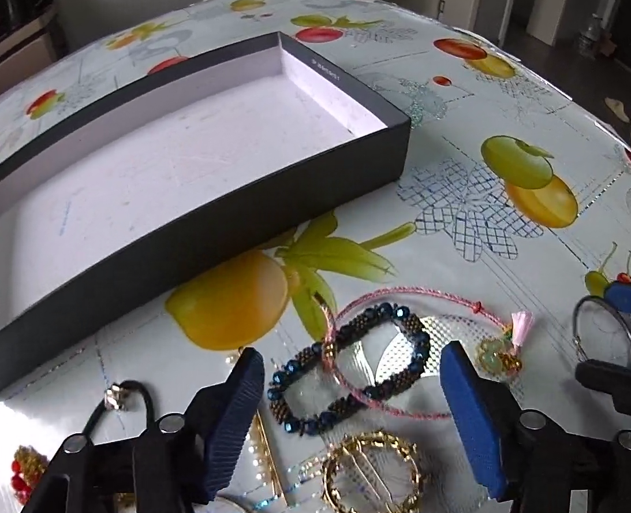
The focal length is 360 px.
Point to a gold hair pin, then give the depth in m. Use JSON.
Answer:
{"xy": [265, 456], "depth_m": 0.120}

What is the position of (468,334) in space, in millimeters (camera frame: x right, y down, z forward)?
(67, 34, 144)

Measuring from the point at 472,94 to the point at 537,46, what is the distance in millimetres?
2944

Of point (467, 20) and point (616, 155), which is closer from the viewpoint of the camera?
point (616, 155)

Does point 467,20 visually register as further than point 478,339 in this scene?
Yes

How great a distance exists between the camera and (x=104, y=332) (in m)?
0.155

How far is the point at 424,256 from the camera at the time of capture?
169mm

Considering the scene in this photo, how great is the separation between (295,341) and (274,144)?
0.130 meters

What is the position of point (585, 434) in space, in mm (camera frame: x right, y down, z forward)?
(118, 80, 109)

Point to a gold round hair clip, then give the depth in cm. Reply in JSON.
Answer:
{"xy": [374, 480], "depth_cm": 11.3}

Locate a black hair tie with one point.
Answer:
[123, 397]

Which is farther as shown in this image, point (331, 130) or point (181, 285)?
point (331, 130)

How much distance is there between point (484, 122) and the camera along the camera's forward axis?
0.766ft

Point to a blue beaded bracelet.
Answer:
(354, 391)

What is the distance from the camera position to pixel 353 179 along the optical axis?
0.585 feet

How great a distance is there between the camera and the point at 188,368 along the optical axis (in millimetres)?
144

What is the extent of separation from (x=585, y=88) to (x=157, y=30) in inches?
101.44

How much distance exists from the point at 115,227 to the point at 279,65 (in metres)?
0.188

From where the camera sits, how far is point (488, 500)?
10.3 centimetres

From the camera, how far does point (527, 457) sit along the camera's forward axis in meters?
0.059

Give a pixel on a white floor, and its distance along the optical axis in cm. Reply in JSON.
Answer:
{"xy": [165, 171], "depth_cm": 21.3}

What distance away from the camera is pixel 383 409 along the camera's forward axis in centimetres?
12.7
